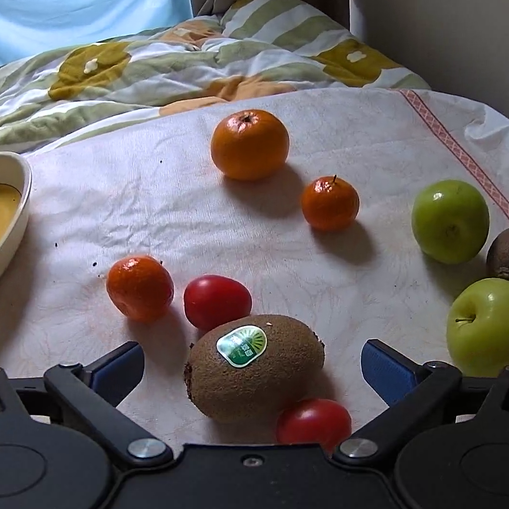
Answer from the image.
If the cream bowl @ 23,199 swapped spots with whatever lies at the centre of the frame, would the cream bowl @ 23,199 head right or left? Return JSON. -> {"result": "right"}
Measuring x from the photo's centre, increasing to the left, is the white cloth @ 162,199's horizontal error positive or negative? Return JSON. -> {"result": "positive"}
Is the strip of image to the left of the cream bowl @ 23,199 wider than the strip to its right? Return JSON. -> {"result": "no"}
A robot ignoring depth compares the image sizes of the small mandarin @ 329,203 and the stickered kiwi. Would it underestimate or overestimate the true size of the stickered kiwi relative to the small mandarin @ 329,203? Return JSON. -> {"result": "overestimate"}
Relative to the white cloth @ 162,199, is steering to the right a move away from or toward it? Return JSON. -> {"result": "away from"}
